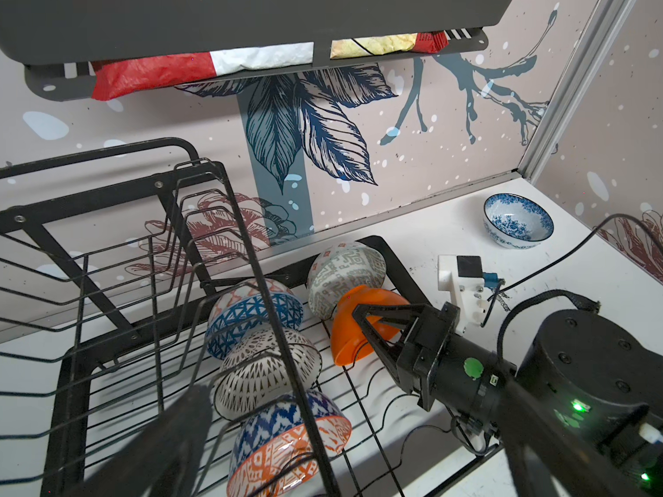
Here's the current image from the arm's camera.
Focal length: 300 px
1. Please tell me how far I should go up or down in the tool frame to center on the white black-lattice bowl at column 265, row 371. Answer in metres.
0.175 metres down
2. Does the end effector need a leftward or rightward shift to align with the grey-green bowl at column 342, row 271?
Left
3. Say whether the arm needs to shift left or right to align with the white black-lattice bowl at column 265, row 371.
Left
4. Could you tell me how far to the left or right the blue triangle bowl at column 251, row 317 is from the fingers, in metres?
0.111 metres to the left
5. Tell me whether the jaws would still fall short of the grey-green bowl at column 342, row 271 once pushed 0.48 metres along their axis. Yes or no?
No
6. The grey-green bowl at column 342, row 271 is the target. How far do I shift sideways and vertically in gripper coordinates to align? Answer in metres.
0.014 metres to the left, 0.172 metres down
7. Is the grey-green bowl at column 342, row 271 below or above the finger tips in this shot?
Above
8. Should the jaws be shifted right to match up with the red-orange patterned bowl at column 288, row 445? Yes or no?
No
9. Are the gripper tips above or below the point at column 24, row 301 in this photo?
Below
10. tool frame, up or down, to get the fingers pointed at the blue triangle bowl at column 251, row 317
Down
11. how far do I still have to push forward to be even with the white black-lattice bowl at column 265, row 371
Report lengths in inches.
Approximately 5.9 inches
